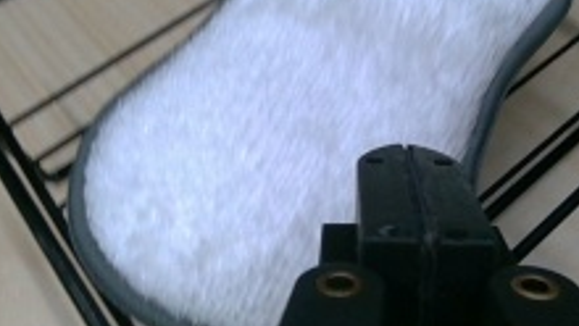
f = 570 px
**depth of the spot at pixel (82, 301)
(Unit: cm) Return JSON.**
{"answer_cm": 18}

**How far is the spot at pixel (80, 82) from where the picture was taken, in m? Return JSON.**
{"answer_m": 0.22}

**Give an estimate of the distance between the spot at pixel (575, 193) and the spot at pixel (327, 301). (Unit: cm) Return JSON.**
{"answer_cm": 14}

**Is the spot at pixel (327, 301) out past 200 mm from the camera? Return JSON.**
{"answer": false}

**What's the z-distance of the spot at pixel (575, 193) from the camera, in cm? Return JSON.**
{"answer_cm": 17}

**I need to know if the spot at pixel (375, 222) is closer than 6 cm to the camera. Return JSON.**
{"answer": false}

